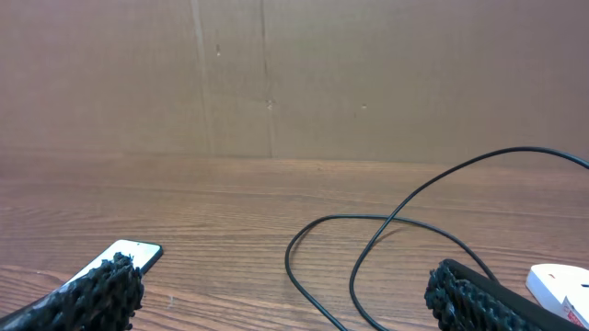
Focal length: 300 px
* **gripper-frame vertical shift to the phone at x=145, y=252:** 7 inches down.
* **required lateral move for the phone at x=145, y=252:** Left.
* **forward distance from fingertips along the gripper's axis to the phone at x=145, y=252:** 9 inches.
